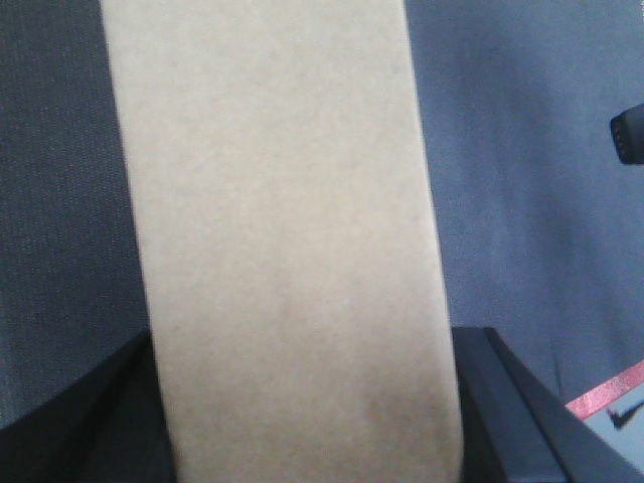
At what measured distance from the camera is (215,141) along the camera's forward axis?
3.01 inches

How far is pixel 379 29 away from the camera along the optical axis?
0.268ft

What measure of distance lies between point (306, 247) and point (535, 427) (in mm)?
40

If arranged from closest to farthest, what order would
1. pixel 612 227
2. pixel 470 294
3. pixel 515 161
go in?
pixel 470 294, pixel 515 161, pixel 612 227

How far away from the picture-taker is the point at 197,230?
0.078m

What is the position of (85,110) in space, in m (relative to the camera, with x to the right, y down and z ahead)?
(-0.122, -0.059, 0.270)

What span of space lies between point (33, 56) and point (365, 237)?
0.827ft

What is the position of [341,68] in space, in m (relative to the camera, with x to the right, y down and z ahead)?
(0.005, -0.024, 0.080)

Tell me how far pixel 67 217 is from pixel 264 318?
0.220 metres

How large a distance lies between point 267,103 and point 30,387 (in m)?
0.237

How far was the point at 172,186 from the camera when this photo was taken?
7.8 centimetres

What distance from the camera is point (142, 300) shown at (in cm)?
27.9

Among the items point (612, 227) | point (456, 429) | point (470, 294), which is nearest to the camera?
point (456, 429)

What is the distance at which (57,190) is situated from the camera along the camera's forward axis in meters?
0.260

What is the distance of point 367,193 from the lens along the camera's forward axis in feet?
0.259

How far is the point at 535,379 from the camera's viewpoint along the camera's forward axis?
80 millimetres

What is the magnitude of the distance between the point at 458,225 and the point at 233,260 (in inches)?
14.62

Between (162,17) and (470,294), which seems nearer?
(162,17)

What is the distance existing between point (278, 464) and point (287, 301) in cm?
2.5

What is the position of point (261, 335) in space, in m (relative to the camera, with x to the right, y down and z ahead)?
(-0.008, 0.018, 0.077)

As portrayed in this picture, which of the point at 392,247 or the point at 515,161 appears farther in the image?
the point at 515,161

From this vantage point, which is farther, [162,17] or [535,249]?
[535,249]

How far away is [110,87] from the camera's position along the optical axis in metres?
0.277
